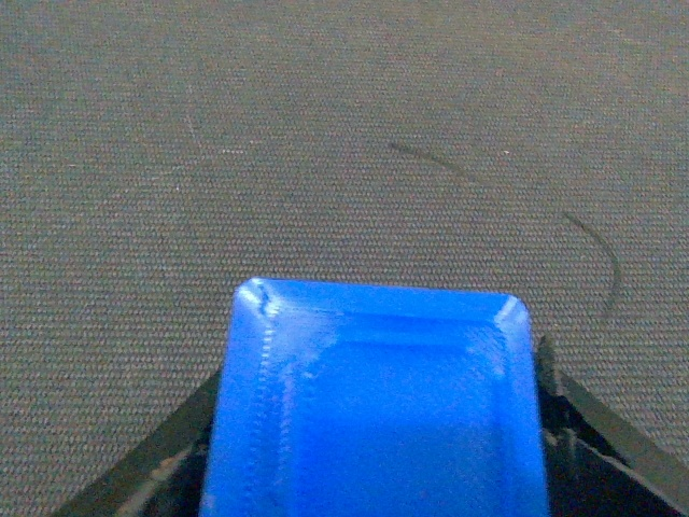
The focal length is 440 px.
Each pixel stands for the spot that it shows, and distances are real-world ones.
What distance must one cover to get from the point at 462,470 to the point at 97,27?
21.6cm

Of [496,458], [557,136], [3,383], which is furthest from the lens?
[557,136]

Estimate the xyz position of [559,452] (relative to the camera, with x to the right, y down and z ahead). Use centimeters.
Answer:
(3.4, 3.0, 7.2)

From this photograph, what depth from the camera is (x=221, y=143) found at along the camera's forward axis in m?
0.16

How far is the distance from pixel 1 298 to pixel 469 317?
13.6 centimetres

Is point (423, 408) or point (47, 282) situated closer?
point (423, 408)

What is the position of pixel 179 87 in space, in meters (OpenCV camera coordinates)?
(-0.069, -0.071, 0.169)

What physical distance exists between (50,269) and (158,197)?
39 mm

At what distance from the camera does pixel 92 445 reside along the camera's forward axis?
0.11 meters

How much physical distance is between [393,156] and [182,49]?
0.10 metres

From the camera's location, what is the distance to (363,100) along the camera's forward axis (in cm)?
17.2

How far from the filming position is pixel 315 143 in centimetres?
16.1

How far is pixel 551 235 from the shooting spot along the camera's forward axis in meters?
0.15

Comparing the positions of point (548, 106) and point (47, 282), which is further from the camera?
point (548, 106)

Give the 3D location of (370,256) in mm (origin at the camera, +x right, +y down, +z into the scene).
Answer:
(5, -4, 141)

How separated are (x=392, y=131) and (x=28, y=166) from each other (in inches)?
5.06

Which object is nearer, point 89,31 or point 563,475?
point 563,475

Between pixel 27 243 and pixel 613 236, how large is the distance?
19.3 cm

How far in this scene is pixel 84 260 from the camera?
0.442 feet

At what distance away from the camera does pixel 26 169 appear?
0.15 meters

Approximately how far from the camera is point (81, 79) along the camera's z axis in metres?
0.17

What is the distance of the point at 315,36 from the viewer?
7.38 inches

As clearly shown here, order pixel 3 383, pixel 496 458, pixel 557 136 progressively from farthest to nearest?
pixel 557 136 > pixel 3 383 > pixel 496 458
